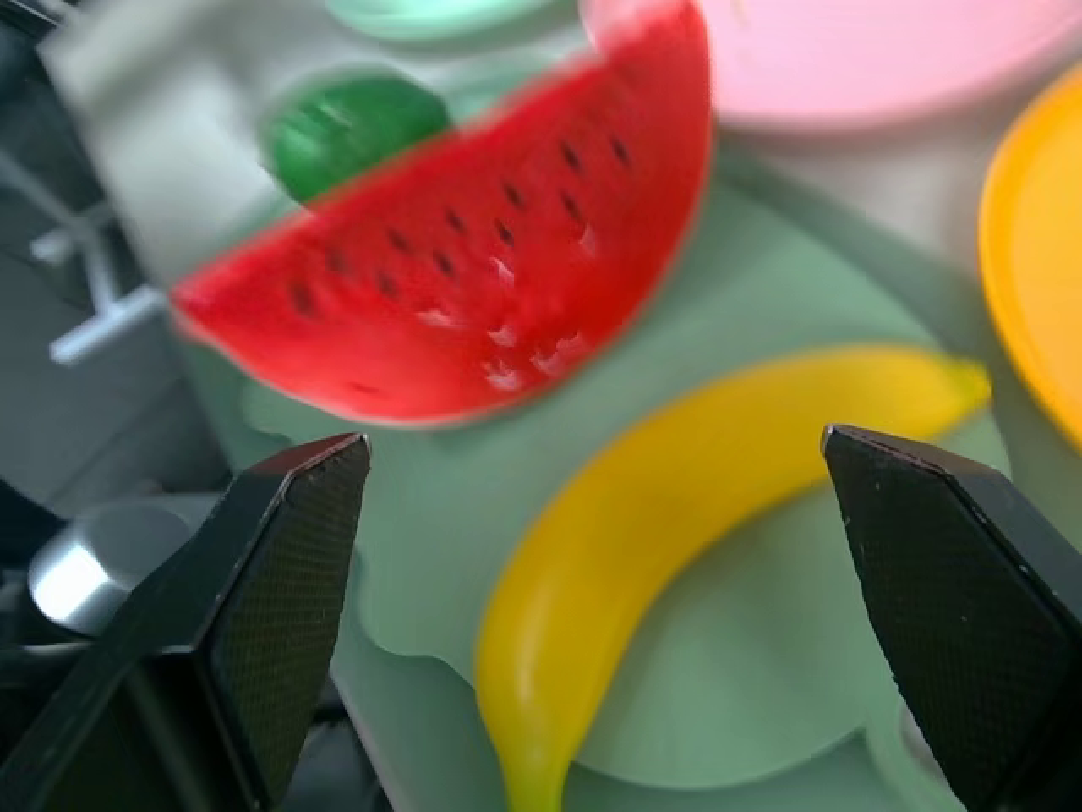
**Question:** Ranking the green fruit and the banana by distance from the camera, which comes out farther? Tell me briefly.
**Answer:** The green fruit, by depth.

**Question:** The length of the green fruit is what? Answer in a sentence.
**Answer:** It's about 6.5 centimetres long.

